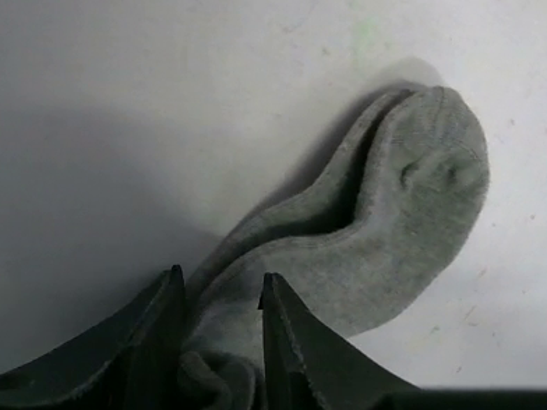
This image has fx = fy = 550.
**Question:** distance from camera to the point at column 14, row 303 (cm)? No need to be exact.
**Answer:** 12 cm.

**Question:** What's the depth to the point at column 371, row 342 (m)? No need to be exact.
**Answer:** It's about 0.24 m away.

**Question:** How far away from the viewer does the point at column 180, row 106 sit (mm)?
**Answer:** That's 129 mm.

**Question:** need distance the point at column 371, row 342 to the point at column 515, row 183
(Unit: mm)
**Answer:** I get 102 mm.

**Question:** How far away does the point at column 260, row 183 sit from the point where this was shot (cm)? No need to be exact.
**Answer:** I'd say 16 cm.

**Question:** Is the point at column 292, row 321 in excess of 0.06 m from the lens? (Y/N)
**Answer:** Y.

